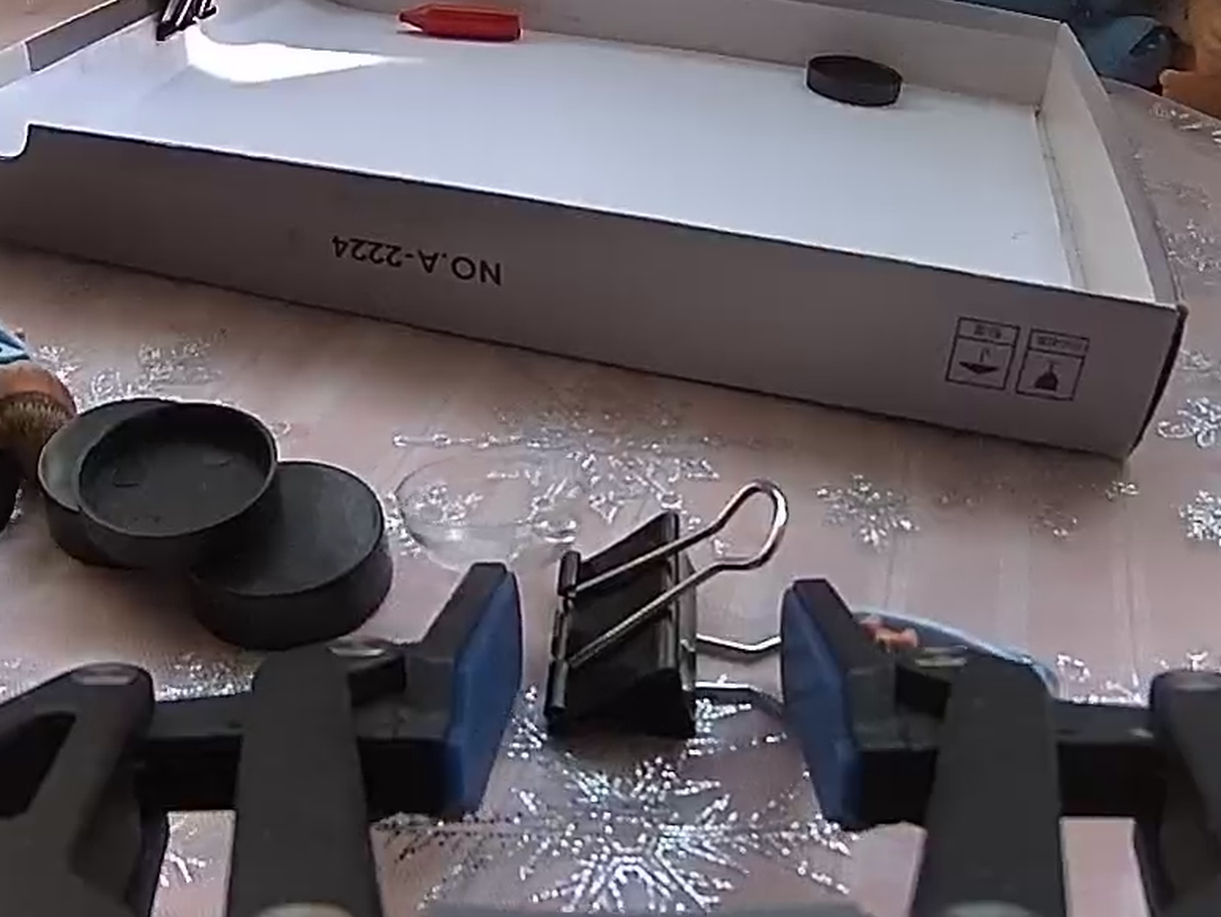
Input: open gripper how much for the black round cap at (309,573)?
Output: 2.3 cm
Input: Guess how far the red clip at (467,24) is from the lens.
Output: 42.0 cm
